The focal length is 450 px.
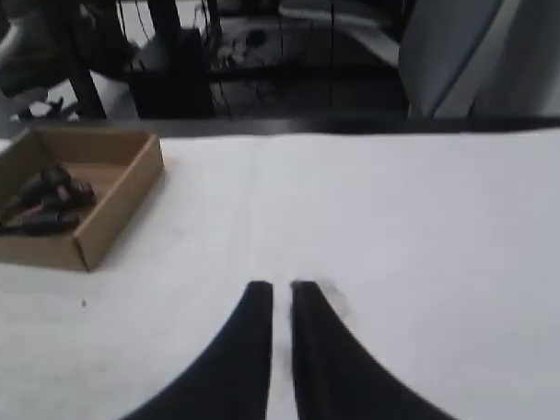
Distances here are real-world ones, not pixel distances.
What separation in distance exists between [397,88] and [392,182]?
5.658 ft

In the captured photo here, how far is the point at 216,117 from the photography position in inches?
79.26

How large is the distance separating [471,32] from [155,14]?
5.593 ft

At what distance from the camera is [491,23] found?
0.588m

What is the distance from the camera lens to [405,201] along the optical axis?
425mm

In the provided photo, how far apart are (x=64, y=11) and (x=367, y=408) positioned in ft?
4.936

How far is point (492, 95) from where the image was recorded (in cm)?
74.6

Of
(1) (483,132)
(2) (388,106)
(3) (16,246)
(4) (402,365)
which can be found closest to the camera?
(4) (402,365)

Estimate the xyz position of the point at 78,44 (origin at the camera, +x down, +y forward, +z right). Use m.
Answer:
(-0.513, 1.401, -0.624)

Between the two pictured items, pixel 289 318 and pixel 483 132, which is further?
pixel 483 132

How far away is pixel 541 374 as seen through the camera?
293mm

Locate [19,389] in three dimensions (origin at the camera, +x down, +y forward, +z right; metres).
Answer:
(0.121, 0.315, -0.176)

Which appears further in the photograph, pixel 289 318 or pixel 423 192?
pixel 423 192

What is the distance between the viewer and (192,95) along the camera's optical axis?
72.75 inches

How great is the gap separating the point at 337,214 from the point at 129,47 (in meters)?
1.960

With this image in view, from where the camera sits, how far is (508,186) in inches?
16.82

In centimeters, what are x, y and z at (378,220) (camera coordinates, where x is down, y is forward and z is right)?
(0.9, 41.0, 8.9)

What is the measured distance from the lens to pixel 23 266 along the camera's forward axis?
404 millimetres

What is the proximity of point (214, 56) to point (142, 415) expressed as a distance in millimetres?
2389

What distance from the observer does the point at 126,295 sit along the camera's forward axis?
0.370 metres

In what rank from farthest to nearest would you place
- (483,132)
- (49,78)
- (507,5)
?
(49,78)
(507,5)
(483,132)

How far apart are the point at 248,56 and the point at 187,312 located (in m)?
2.315
